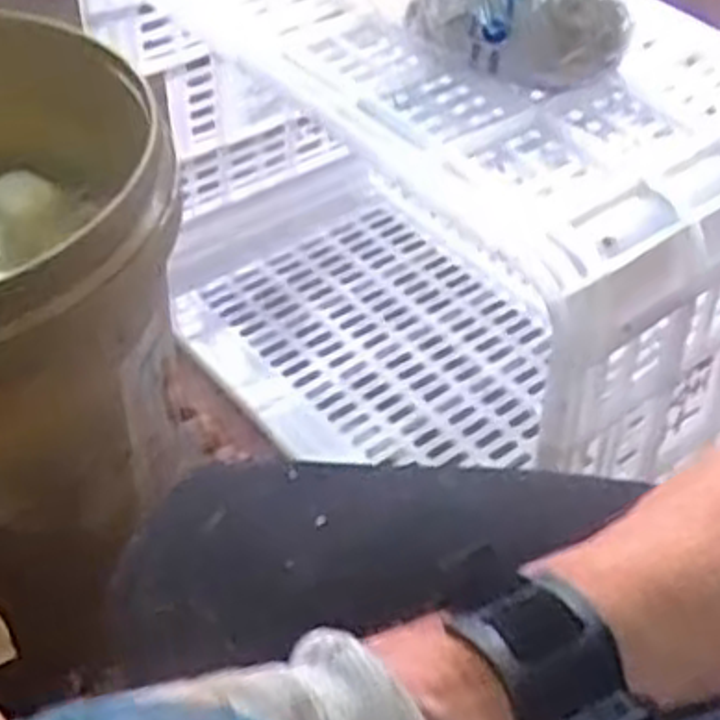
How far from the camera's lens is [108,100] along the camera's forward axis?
0.839 m

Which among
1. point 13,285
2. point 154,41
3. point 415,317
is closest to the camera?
point 13,285

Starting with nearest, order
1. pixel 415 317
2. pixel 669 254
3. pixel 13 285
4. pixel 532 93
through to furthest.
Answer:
pixel 13 285
pixel 669 254
pixel 532 93
pixel 415 317

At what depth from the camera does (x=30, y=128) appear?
844mm

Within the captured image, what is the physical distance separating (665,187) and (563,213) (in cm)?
6.9

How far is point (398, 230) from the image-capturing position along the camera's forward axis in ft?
3.843

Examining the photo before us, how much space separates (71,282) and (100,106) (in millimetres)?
296

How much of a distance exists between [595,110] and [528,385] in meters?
0.345

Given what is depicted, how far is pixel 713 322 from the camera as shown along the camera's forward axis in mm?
726

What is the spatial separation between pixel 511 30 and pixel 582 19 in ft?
0.145

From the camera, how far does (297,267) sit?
44.83 inches

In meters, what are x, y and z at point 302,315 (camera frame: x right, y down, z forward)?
(-0.053, -0.042, 1.088)

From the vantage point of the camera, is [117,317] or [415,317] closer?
[117,317]

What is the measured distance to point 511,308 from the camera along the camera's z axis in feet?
3.538

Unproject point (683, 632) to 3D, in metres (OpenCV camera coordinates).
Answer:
(0.090, 0.075, 0.329)

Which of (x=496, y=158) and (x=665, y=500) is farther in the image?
(x=496, y=158)

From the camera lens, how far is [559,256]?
61.4 centimetres

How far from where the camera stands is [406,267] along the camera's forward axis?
1131mm

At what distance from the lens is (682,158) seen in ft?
2.222

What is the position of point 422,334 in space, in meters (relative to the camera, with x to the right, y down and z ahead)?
(0.057, -0.024, 1.062)

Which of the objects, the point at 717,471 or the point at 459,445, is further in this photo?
the point at 459,445

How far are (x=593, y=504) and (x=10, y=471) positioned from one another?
336mm

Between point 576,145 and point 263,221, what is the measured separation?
0.527 metres
